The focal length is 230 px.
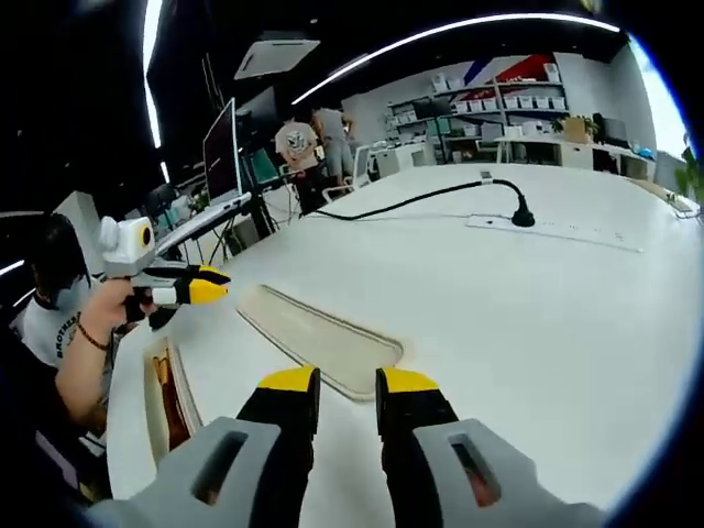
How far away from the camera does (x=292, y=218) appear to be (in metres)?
1.966

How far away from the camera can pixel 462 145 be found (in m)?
3.796

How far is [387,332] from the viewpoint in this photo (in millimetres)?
176

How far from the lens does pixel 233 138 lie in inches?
15.91

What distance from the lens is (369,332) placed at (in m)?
0.179

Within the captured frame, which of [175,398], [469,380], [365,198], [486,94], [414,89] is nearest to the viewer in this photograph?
[469,380]

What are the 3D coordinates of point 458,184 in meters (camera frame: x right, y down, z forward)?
(0.267, -0.196, 0.500)

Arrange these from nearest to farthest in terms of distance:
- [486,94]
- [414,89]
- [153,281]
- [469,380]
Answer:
[469,380], [153,281], [486,94], [414,89]

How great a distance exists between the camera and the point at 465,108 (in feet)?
10.933

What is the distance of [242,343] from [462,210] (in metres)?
0.370

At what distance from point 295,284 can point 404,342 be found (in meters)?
0.174

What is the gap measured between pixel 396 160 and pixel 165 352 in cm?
310.5

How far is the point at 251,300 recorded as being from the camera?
286 mm

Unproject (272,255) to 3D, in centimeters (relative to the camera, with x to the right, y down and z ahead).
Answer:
(-14.4, -1.6, 41.5)

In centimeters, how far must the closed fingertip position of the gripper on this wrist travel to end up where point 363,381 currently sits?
2.8

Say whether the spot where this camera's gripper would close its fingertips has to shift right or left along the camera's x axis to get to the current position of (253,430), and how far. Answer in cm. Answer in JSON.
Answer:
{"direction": "left", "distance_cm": 4.1}

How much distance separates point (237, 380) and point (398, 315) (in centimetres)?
15.4

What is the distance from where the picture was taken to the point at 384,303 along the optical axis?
209 millimetres

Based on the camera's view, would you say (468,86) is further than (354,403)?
Yes

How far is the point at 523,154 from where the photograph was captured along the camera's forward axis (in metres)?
2.297

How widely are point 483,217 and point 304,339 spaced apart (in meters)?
0.297

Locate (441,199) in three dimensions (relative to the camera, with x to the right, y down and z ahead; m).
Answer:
(0.184, -0.129, 0.424)

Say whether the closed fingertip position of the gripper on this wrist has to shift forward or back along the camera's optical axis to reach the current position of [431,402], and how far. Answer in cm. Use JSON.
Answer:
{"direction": "back", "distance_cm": 6.0}

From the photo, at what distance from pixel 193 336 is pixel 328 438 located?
241 millimetres

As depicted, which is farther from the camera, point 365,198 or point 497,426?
point 365,198

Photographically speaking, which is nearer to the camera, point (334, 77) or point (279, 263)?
point (279, 263)

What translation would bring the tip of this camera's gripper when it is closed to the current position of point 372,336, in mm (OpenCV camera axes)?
(7, 2, 49)
